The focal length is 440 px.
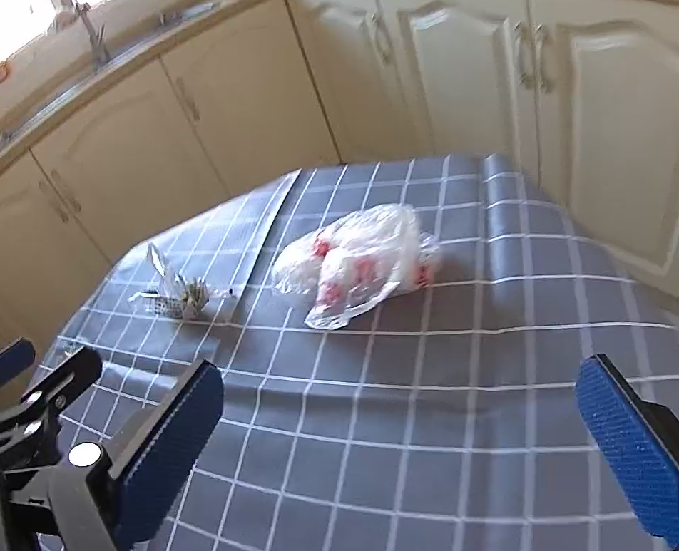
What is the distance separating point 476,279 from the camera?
28.6 centimetres

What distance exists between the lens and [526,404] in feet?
0.72

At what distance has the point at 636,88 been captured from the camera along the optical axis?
0.59 meters

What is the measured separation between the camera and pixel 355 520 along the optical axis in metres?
0.21

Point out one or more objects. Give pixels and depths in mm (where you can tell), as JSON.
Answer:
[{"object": "small crumpled clear wrapper", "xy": [180, 297]}, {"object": "grey checked tablecloth", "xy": [398, 475], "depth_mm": 219}]

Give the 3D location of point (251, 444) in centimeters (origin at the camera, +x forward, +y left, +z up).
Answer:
(26.0, 5.7, -10.6)

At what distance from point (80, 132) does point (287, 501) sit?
110.4cm

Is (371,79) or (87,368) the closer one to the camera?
(87,368)

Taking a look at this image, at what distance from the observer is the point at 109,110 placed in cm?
99.6

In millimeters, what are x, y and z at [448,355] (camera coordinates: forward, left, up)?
(257, -65, -49)

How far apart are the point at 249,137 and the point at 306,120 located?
21.8 cm

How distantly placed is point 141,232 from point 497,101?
40.52 inches

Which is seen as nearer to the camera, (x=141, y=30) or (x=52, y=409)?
(x=52, y=409)

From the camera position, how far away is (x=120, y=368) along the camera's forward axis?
34.2 centimetres

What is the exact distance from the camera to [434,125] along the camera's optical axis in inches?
42.93

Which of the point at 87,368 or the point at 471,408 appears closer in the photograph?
the point at 87,368

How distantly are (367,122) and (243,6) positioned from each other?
0.53m

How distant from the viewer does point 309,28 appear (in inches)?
46.32
